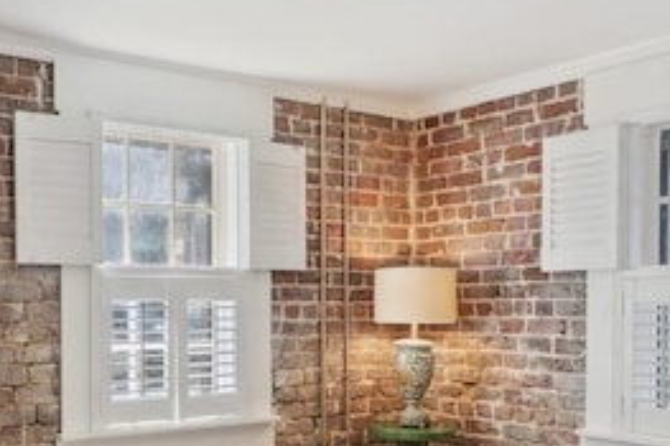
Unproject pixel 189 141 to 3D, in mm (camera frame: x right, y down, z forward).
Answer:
(-744, -409, 4436)

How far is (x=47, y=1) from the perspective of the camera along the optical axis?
10.9 ft

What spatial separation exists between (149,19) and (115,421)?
5.89 ft

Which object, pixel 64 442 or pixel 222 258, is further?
pixel 222 258

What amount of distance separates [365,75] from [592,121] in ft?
3.58

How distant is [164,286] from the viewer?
13.7 feet

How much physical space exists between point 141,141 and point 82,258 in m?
0.71

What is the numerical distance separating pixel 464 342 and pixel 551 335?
21.4 inches

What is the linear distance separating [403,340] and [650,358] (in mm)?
1308

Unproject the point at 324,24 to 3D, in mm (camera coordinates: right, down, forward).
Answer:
(-64, -811, 3788)

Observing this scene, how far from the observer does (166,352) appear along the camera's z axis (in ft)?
13.6

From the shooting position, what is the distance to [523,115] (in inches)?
189

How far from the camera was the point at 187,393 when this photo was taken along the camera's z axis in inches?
165

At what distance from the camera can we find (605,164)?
4.39m

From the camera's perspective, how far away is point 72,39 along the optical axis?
3.79 meters

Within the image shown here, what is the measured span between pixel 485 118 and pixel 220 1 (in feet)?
6.52

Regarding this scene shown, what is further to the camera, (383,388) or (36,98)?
(383,388)

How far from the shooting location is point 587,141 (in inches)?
176

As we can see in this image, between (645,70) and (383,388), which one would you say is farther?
(383,388)

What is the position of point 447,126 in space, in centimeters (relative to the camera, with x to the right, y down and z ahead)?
(59, -53, 520)

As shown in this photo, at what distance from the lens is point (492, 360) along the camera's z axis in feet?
15.9
